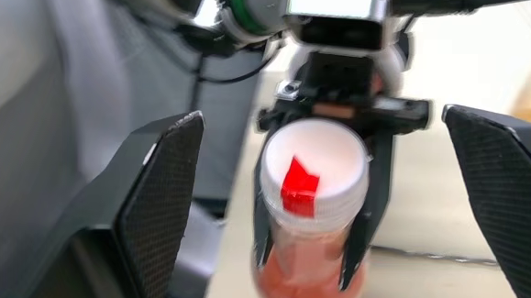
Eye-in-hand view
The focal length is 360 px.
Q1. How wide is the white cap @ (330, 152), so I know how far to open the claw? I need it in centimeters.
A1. 3.7 cm.

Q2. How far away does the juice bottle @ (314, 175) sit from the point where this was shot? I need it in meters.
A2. 0.120 m.

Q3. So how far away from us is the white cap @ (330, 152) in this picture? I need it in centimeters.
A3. 12.8 cm.

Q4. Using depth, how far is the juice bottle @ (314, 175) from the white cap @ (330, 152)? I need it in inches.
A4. 0.5 in.

